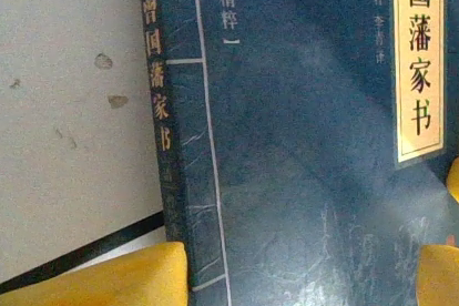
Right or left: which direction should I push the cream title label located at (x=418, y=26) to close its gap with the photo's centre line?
left
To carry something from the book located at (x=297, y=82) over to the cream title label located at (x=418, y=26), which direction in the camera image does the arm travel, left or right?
right
